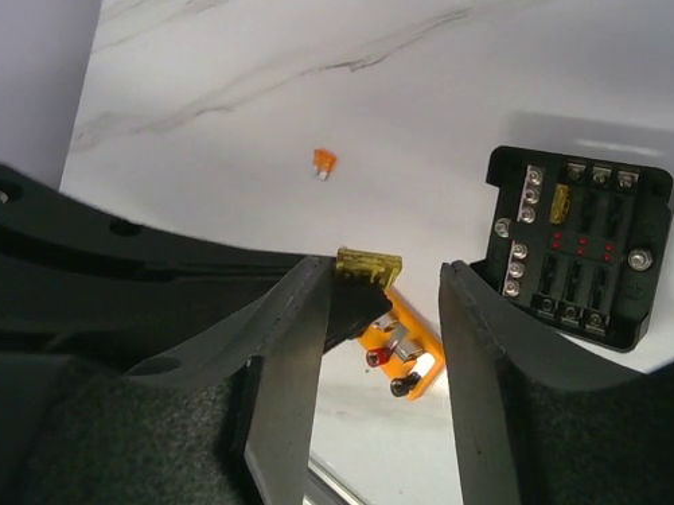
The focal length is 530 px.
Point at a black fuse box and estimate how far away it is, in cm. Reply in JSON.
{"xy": [580, 224], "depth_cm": 25.7}
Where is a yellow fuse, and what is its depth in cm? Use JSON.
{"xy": [380, 267], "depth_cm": 15.7}
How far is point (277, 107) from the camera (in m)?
0.415
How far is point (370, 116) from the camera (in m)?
0.364
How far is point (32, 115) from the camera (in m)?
0.607
